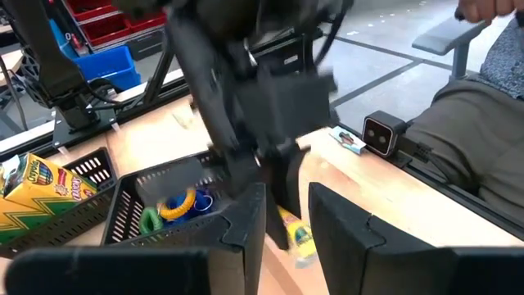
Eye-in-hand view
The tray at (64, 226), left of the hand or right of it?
left

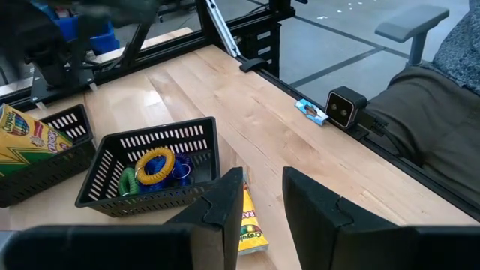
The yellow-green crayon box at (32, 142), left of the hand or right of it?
left

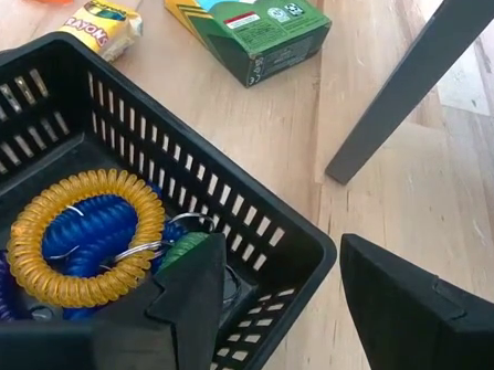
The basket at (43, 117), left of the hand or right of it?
left

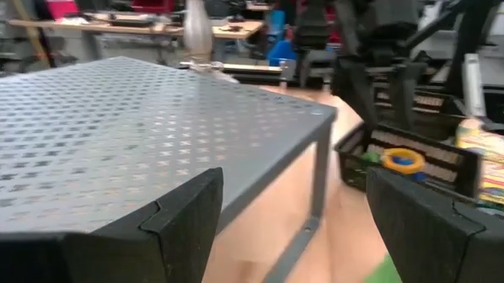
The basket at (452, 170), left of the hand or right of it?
right

